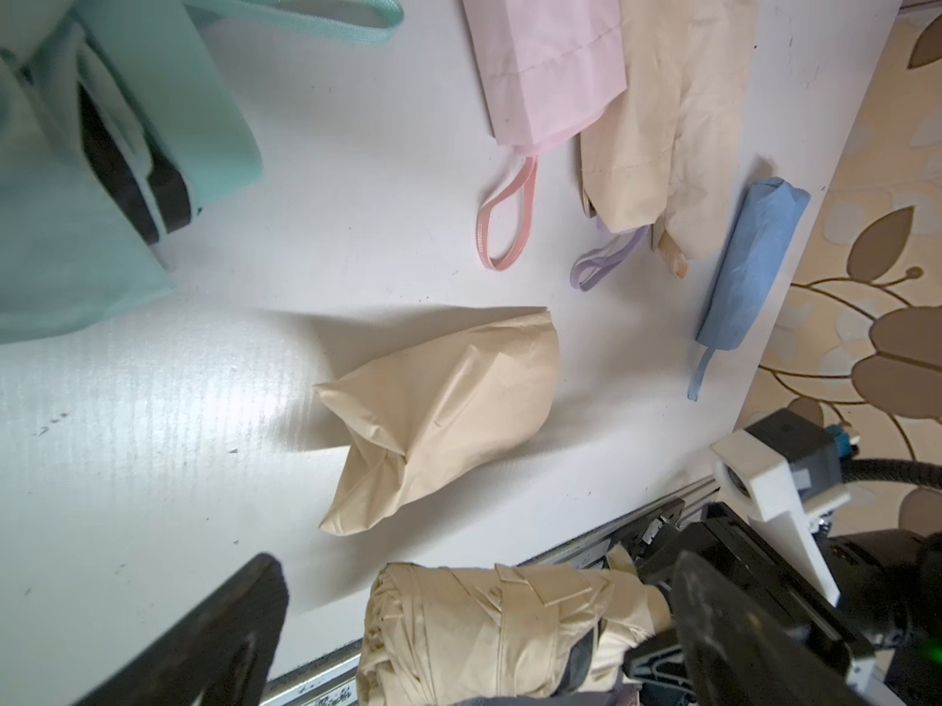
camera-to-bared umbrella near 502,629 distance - 19 cm.
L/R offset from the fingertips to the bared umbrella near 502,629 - Right 1 cm.
